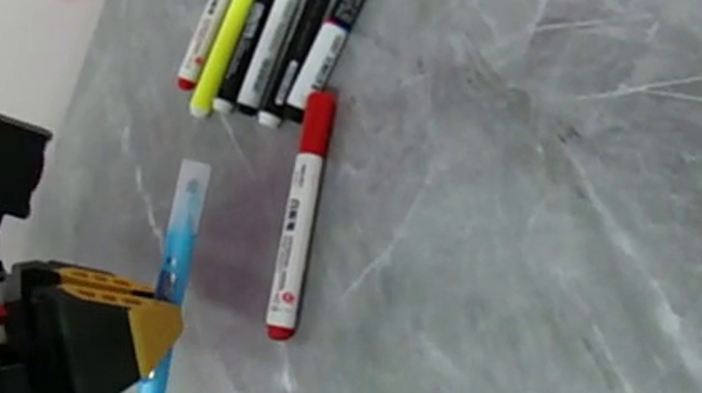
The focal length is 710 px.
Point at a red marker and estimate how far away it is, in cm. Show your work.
Pixel: (319, 115)
Edge pixels: (277, 338), (323, 92)
Size in pixels = sqrt((323 - 277)^2 + (338 - 92)^2) = 250 px
True size ≈ 14.4 cm
Depth = focal length * true size / size in pixels = 710 * 14.4 / 250 = 40.9 cm
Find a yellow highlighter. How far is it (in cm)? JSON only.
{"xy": [212, 74], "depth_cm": 51.1}
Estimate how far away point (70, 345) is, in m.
0.299
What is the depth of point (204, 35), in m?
0.536
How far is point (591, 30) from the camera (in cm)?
31.4
